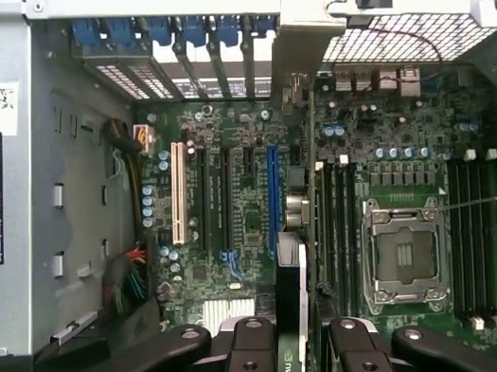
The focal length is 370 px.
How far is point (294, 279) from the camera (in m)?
0.131
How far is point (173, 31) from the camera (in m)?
0.223
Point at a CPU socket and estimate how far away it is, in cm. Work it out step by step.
Position in the image: (404, 256)
Edges: (401, 208), (407, 302)
Size in the image = sqrt((407 - 401)^2 + (302 - 208)^2) = 94 px
Real size ≈ 8.4 cm
Distance from the camera = focal length * real size / size in the image = 370 * 8.4 / 94 = 33.1 cm
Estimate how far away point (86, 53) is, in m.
0.223
